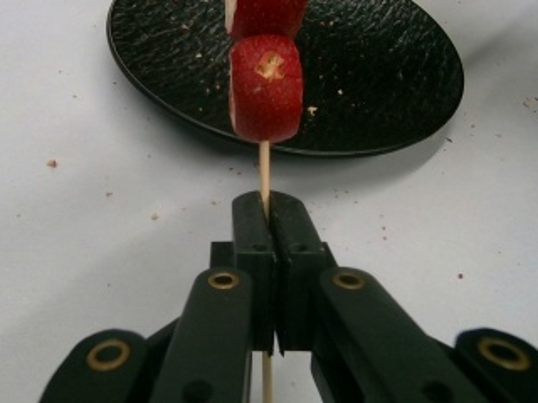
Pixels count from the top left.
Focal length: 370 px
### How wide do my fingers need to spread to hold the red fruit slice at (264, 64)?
18 millimetres

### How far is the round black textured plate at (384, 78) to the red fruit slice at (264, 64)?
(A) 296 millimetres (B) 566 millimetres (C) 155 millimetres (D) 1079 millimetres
C

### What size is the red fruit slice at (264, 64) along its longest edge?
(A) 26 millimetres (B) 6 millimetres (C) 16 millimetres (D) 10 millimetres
A

